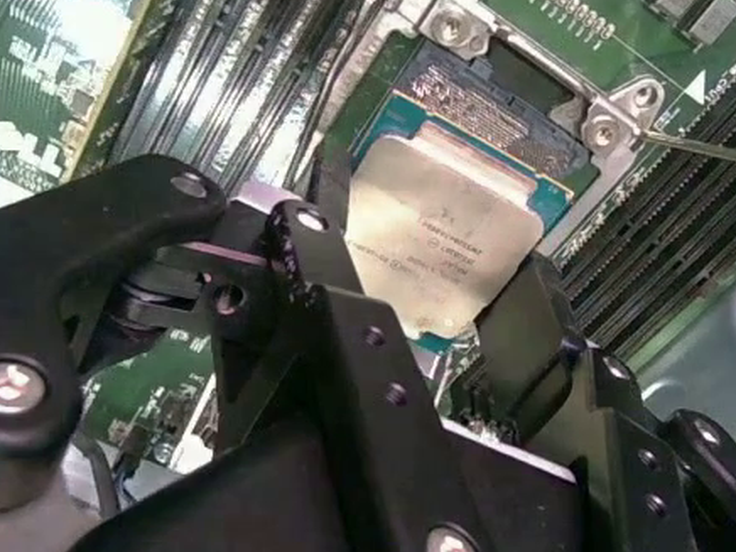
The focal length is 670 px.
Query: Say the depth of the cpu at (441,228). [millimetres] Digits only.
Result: 143
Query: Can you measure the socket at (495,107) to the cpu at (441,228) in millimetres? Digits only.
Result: 41
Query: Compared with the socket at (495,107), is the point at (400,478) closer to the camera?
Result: yes
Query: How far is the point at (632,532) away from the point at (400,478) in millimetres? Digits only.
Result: 31
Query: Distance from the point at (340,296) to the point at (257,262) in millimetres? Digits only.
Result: 21
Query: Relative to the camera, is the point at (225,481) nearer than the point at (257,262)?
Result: yes
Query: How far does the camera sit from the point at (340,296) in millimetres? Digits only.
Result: 91
